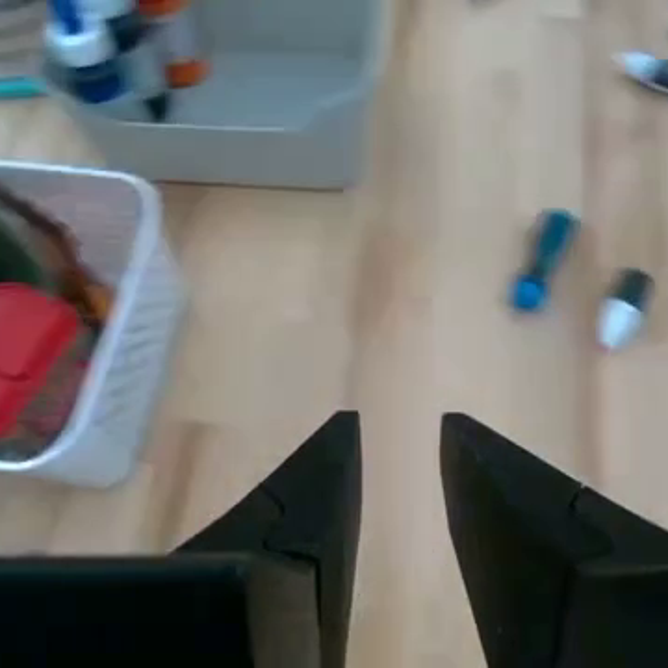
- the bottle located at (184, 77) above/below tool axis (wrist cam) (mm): 86 up
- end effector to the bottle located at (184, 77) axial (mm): 366
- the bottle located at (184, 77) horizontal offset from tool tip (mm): 128 left
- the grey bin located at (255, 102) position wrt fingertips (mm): 78 left, 68 up, 362 forward
